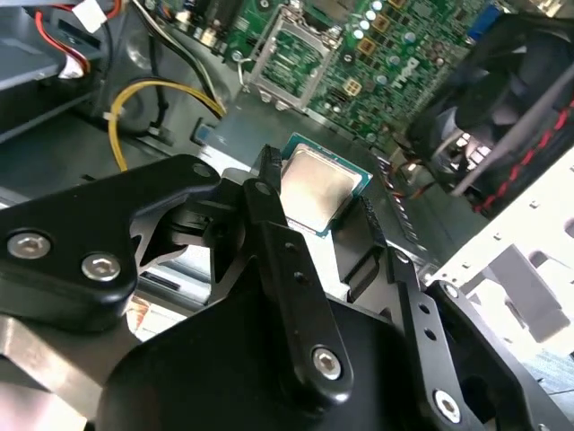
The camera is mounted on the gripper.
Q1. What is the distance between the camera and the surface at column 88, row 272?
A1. 63 millimetres.

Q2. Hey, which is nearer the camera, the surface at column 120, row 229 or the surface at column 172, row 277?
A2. The surface at column 120, row 229.

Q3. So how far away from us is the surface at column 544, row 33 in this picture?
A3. 186 millimetres.

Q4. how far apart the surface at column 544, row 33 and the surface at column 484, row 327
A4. 173 millimetres.

